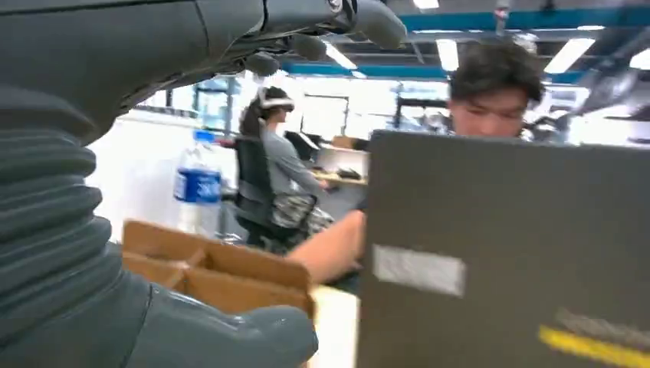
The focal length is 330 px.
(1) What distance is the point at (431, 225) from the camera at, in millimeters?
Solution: Estimated at 250mm.
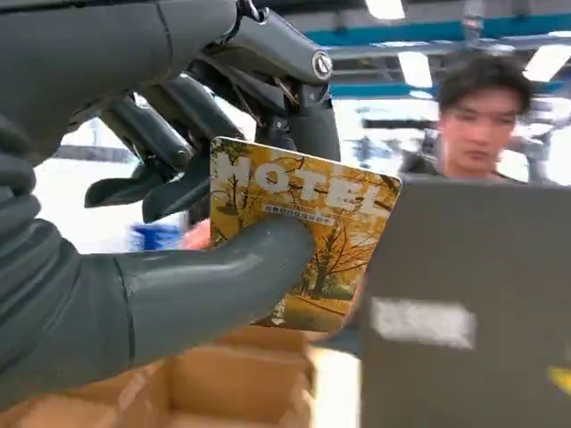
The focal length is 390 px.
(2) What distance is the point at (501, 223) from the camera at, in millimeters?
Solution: Estimated at 244mm.
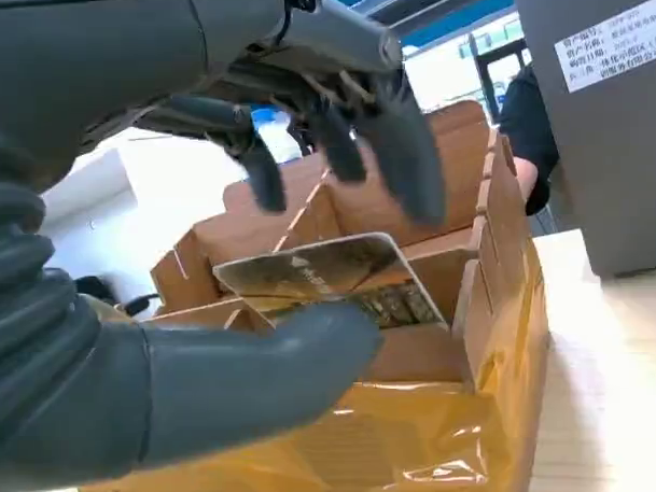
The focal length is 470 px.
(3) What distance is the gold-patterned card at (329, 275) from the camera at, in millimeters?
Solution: Estimated at 125mm.
